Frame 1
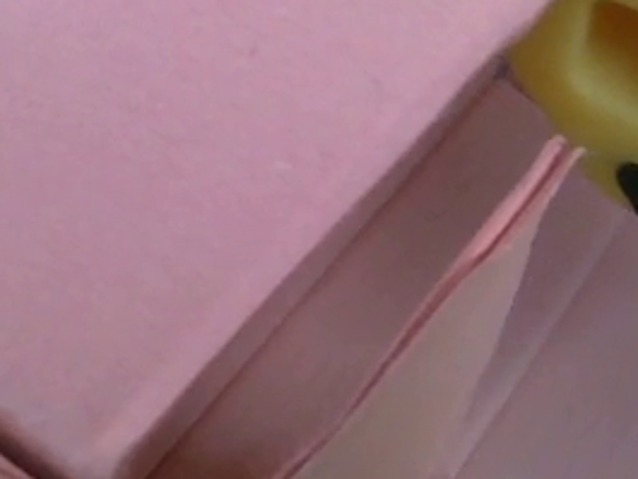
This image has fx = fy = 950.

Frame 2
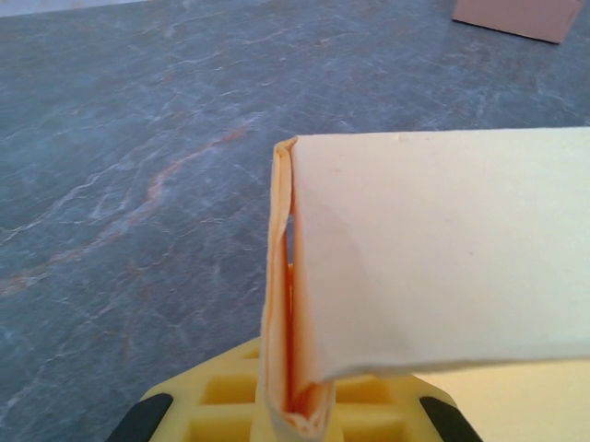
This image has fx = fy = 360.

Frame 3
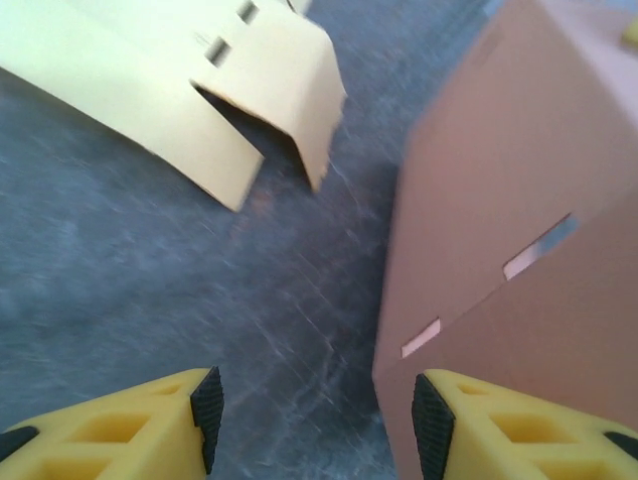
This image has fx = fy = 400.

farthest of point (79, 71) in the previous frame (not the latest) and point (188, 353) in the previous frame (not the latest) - Point (79, 71) in the previous frame (not the latest)
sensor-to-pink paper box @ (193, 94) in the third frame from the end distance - 6 cm
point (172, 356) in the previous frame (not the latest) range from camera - 14 cm
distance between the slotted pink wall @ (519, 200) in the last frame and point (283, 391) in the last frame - 11 cm
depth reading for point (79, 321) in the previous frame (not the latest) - 14 cm
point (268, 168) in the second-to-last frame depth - 21 cm
